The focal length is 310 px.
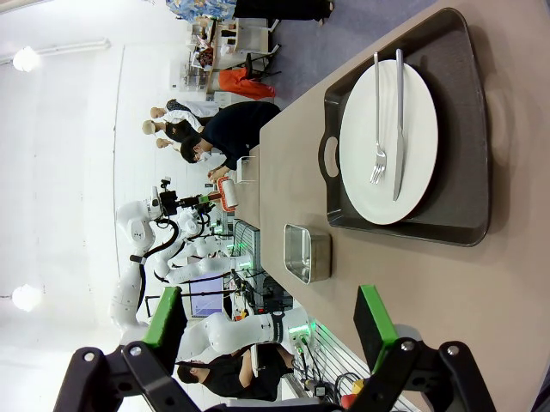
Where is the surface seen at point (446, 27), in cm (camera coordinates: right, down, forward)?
(22.3, -24.1, 31.3)

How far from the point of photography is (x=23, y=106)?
3371 millimetres

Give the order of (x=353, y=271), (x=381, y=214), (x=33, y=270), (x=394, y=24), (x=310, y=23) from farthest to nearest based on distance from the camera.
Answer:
(x=33, y=270) > (x=310, y=23) > (x=394, y=24) > (x=353, y=271) > (x=381, y=214)

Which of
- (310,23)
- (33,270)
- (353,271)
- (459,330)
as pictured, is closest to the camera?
(459,330)

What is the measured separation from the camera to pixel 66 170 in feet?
12.128

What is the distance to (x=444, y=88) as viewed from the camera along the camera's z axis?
13.75 inches

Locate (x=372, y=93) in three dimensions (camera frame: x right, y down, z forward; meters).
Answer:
(0.161, -0.197, 0.480)

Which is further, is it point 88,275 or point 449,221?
point 88,275

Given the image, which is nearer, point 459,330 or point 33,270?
point 459,330

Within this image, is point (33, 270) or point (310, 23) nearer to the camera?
point (310, 23)

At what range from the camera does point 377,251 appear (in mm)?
524

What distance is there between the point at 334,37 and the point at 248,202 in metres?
1.602

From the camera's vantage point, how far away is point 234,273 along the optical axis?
231.4 centimetres

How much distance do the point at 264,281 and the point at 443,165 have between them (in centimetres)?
203.0

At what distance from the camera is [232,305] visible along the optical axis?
10.085ft

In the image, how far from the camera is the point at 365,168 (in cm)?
52.7

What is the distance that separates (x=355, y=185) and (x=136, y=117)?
420.5 cm

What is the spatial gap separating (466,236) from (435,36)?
271 mm

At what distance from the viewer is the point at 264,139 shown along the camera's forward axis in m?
1.244

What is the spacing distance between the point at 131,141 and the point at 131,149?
0.123 metres

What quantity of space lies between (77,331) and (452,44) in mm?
5179

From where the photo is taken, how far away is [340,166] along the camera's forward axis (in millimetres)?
592

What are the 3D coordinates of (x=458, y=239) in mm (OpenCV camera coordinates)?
(217, 33, 327)
